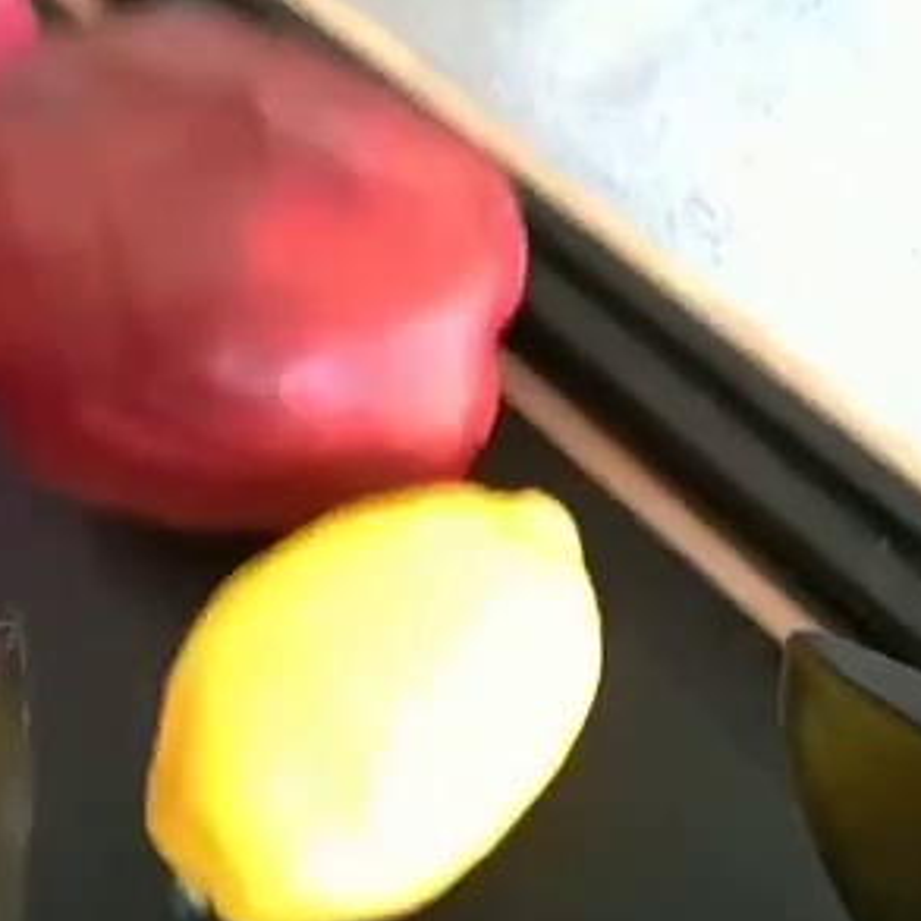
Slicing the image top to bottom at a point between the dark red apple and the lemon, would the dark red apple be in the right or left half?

left

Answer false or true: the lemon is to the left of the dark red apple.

false

